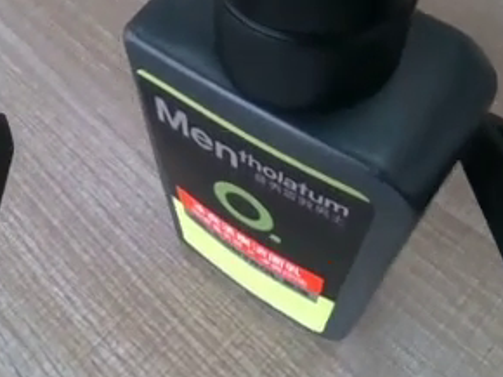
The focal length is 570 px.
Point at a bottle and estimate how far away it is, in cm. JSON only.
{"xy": [318, 91], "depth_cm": 9.1}
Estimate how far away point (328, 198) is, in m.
0.11
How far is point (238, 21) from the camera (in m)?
0.08
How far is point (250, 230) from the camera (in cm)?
13.7
